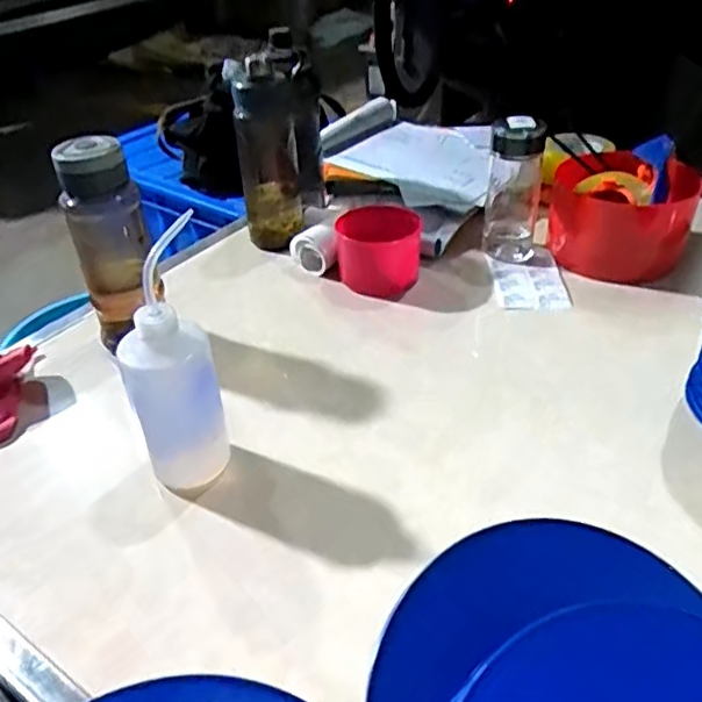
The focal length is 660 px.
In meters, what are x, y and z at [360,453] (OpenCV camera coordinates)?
(0.009, 0.095, 0.609)

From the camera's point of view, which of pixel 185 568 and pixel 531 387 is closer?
pixel 185 568

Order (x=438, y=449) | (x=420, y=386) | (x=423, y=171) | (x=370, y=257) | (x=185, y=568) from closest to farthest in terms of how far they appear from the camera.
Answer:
(x=185, y=568) → (x=438, y=449) → (x=420, y=386) → (x=370, y=257) → (x=423, y=171)

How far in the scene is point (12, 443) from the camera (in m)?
0.641

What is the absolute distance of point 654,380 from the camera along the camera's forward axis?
0.657m

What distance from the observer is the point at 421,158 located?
1.006 m

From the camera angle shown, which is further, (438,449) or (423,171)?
(423,171)

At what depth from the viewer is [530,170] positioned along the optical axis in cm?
81.0

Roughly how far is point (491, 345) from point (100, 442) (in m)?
0.420

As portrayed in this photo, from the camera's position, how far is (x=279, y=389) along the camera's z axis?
2.199 feet

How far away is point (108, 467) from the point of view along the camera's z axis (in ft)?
2.048

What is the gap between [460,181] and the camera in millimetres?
951

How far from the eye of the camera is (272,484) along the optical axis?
1.819 ft

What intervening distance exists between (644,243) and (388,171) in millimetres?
369

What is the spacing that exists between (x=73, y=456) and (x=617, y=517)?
0.497m

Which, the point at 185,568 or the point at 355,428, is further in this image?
the point at 355,428

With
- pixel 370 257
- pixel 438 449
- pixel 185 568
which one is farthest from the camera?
pixel 370 257

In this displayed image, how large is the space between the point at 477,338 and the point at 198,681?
55.3 cm

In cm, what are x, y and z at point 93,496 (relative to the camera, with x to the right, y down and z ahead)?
(-23.7, 13.4, 60.8)

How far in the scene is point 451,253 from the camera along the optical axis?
88.9 centimetres

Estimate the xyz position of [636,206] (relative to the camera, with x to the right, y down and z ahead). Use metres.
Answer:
(0.339, -0.172, 0.787)

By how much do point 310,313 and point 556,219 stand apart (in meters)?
0.338

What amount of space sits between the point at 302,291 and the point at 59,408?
1.025 ft
